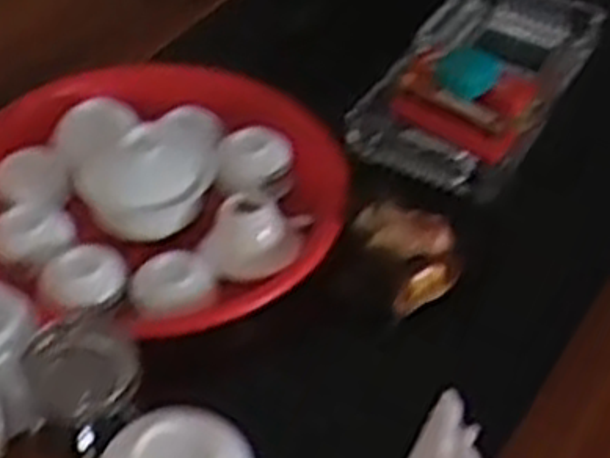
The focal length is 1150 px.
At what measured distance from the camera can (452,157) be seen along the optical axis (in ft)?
2.613

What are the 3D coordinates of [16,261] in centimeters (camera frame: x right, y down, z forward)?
(-17.5, 1.9, 71.7)

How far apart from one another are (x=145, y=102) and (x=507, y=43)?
1.022 ft

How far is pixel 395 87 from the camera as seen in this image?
80.7 centimetres

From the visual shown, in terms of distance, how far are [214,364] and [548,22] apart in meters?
0.414

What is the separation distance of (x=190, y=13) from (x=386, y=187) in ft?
0.916

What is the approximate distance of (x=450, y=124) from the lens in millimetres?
798

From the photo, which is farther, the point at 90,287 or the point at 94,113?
the point at 94,113

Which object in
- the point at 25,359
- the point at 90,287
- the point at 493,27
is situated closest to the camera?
the point at 25,359

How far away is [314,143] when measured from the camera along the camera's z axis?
79.6 cm

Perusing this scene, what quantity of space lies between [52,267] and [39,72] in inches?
13.11

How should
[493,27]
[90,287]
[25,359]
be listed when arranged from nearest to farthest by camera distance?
[25,359] < [90,287] < [493,27]

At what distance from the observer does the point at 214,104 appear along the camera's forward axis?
32.83 inches

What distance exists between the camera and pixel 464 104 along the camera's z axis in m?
0.803

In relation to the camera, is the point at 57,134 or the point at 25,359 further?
the point at 57,134

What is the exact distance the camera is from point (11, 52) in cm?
97.5

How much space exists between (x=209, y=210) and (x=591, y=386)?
0.281 metres

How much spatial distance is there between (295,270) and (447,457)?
0.595 feet

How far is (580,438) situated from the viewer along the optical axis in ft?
2.547

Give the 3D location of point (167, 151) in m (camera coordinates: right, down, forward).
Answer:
(-0.086, -0.049, 0.722)

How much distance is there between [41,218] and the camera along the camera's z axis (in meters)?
0.717

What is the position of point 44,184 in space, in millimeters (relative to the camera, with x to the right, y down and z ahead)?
(-170, -30, 766)
